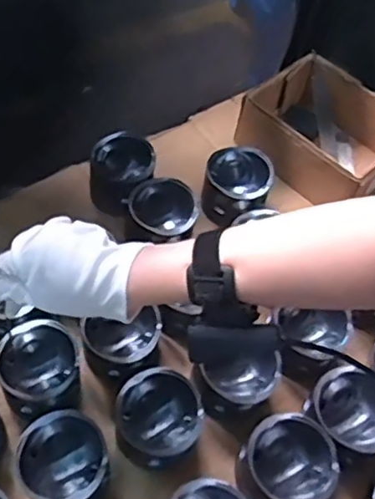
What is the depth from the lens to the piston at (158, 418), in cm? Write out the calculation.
Opposite edges: (158, 367), (158, 469)
Physical size across the view ≈ 10.6 cm
Apparent size = 469 - 367 = 102 px
Focal length ≈ 610 px
Distance from the camera = focal length · physical size / apparent size = 610 · 10.6 / 102 = 63.4 cm
